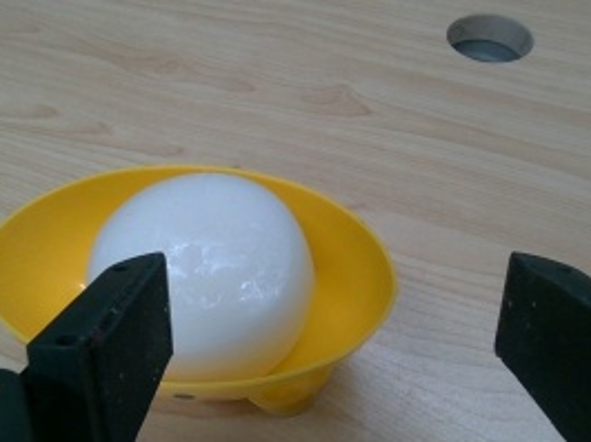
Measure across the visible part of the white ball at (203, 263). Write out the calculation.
Physical size ≈ 6.6 cm
Edge pixels: (146, 189), (279, 361)
Size in pixels = sqrt((279 - 146)^2 + (361 - 189)^2) = 217 px
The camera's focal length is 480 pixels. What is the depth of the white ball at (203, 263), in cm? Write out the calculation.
Distance = focal length * physical size / size in pixels = 480 * 6.6 / 217 = 14.6 cm
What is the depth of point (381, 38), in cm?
29.1
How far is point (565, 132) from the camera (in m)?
0.242
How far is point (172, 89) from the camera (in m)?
0.276
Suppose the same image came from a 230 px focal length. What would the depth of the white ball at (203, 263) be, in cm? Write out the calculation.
Distance = focal length * physical size / size in pixels = 230 * 6.6 / 217 = 7.0 cm
